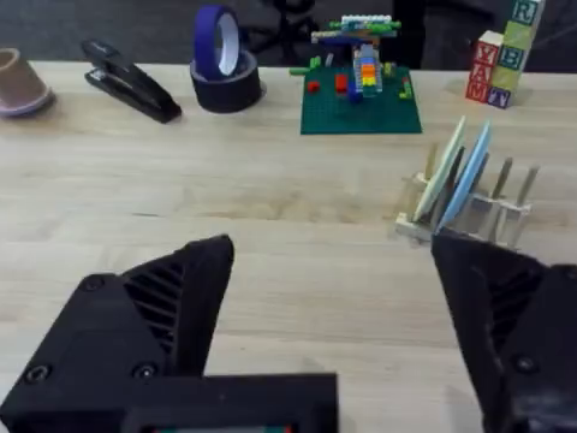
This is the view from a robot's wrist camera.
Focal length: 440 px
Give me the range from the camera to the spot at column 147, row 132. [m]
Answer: 0.609 metres
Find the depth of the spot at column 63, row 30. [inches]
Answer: 110.3 inches
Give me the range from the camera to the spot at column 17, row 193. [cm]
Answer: 55.1 centimetres
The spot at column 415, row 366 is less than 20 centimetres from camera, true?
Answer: no
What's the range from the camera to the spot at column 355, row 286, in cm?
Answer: 42.4 centimetres
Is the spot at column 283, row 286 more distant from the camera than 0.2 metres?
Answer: yes
